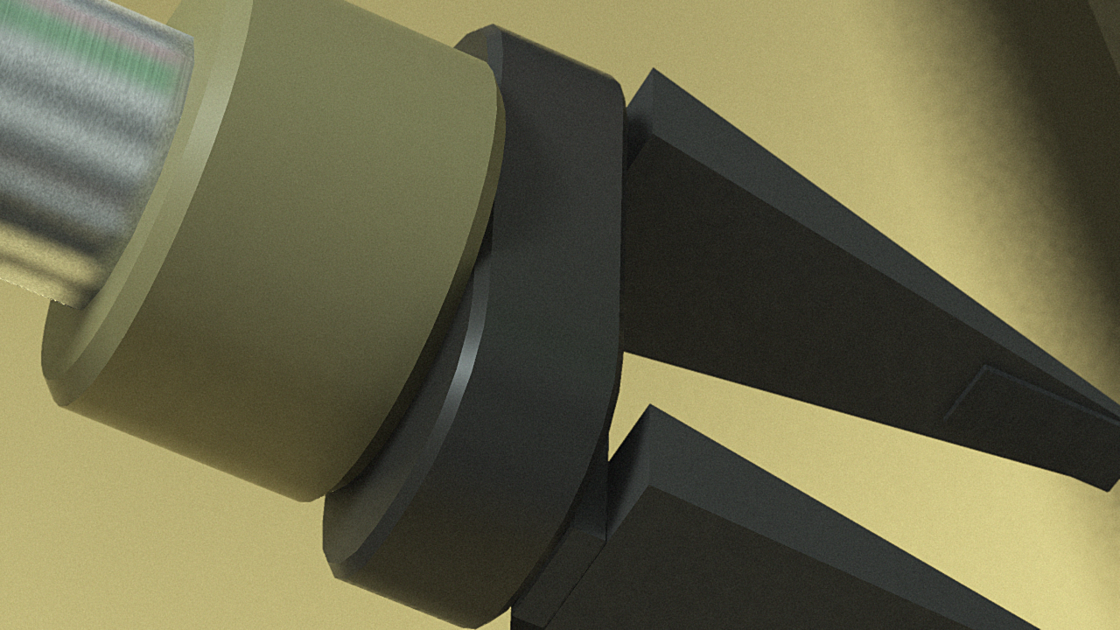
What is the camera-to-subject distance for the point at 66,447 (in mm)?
820

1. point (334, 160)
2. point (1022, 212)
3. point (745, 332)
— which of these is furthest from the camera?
point (1022, 212)

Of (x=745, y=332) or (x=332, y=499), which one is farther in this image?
(x=745, y=332)

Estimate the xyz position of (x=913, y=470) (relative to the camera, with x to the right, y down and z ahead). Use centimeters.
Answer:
(6.9, 3.0, 81.5)

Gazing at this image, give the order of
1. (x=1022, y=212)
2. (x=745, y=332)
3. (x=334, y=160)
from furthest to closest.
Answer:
(x=1022, y=212), (x=745, y=332), (x=334, y=160)

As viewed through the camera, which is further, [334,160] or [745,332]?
[745,332]

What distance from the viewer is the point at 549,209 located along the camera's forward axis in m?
0.616

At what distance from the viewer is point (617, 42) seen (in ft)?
2.918

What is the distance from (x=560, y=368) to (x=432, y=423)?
0.020 meters

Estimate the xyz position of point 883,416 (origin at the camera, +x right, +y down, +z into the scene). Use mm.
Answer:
(54, 17, 689)

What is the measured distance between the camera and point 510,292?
1.958ft

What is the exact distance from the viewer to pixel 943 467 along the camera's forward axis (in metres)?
0.815

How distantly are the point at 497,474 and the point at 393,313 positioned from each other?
1.10 inches

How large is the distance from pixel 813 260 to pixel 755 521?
0.264 feet

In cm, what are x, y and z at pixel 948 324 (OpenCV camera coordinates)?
(6.3, 0.1, 67.7)

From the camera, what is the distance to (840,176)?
0.865 metres

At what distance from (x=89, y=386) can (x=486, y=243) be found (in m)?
0.061

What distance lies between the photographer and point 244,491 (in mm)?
812

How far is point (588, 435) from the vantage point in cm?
59.2

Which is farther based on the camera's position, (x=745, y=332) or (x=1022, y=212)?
(x=1022, y=212)

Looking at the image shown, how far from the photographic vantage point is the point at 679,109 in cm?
66.4

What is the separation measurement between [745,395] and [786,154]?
0.065m

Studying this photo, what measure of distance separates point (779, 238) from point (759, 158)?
0.045 ft
